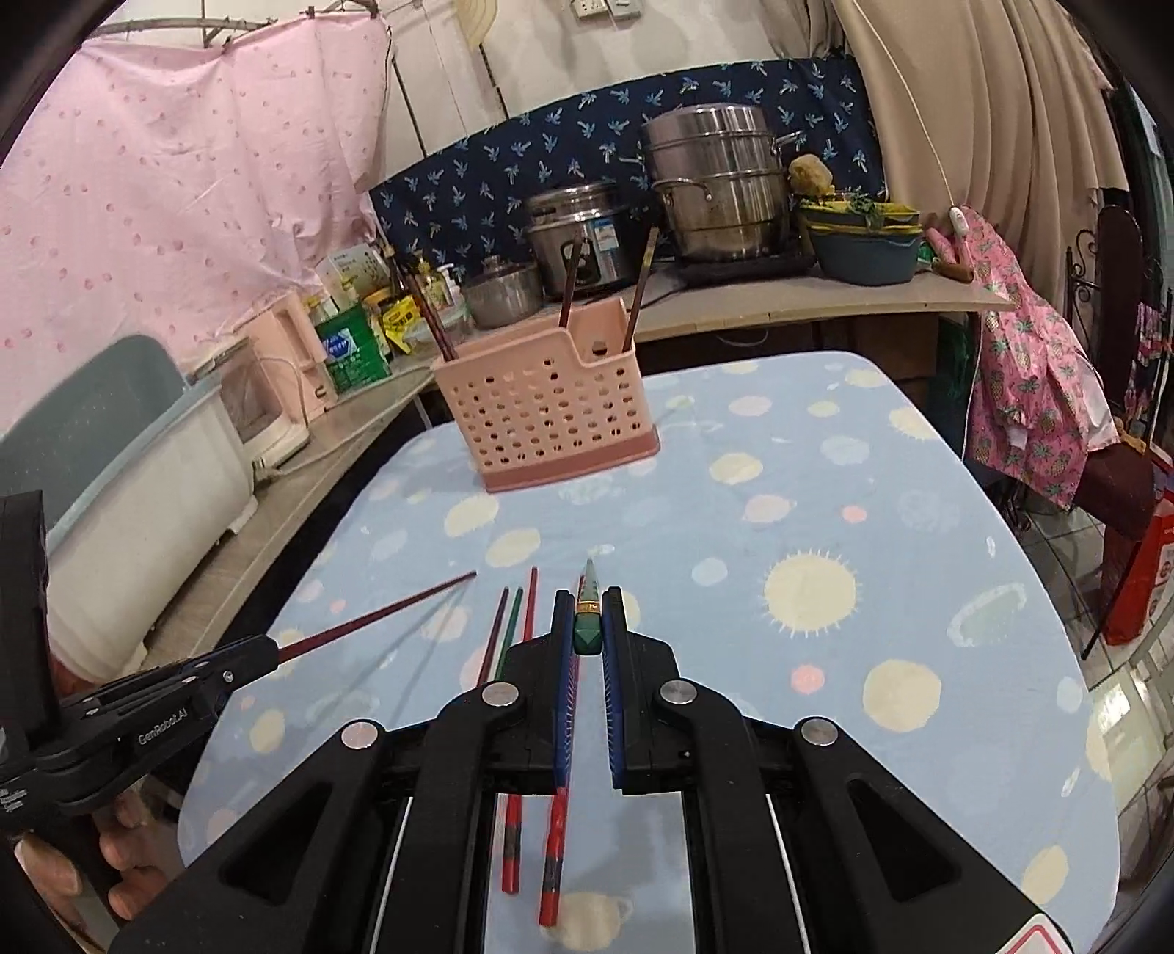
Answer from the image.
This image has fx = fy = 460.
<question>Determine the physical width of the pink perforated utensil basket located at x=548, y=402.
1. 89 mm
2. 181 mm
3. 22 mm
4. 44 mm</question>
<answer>2. 181 mm</answer>
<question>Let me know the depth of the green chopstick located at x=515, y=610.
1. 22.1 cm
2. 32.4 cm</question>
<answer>2. 32.4 cm</answer>
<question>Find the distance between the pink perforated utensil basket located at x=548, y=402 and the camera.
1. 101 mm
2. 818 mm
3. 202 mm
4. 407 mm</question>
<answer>4. 407 mm</answer>
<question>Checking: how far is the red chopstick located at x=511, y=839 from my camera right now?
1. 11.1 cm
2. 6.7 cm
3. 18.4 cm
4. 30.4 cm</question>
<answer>3. 18.4 cm</answer>
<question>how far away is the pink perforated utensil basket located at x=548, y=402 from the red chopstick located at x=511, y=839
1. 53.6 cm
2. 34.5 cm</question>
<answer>2. 34.5 cm</answer>
